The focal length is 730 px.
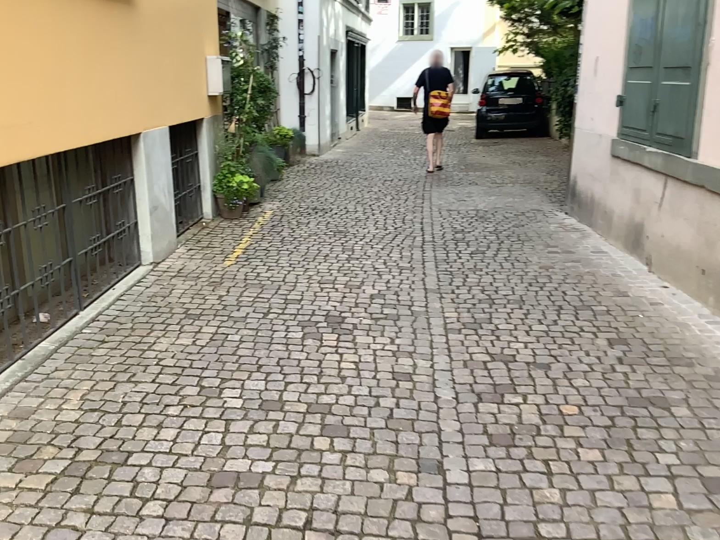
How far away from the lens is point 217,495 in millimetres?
2568

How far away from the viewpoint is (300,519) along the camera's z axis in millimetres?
2455

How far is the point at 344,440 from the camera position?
2993 mm

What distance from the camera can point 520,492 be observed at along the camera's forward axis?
266 centimetres

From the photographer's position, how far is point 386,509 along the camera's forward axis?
2.54 m

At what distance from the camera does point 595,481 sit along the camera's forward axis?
2.72 metres

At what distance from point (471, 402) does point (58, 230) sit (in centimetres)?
245

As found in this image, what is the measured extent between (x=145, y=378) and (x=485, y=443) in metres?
1.65

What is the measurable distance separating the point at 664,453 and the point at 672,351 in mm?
1185

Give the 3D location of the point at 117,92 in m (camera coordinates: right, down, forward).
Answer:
(-1.58, -1.16, 4.73)

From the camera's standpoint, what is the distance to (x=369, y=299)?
485cm

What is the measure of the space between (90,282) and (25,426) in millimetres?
1620

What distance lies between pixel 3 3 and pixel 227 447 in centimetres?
221

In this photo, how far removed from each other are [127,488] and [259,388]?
0.95m

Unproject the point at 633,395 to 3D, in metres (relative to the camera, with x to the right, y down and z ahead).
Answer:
(1.26, 0.58, 3.42)

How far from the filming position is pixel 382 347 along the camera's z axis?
4019 mm

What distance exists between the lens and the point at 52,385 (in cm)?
338

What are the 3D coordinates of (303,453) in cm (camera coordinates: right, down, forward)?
(-22, 73, 287)
